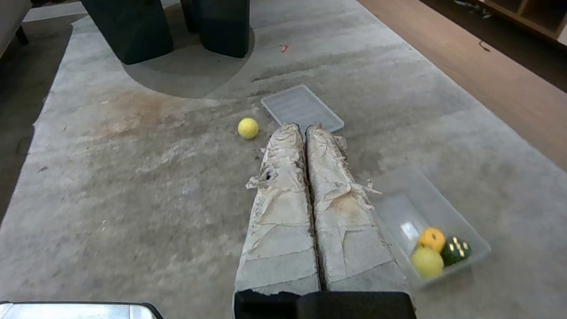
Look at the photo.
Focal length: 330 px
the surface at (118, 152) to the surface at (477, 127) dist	1145 millimeters.
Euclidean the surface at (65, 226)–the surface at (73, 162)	250 millimeters.
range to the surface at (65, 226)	856 millimeters.
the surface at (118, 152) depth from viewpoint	1037 millimeters.
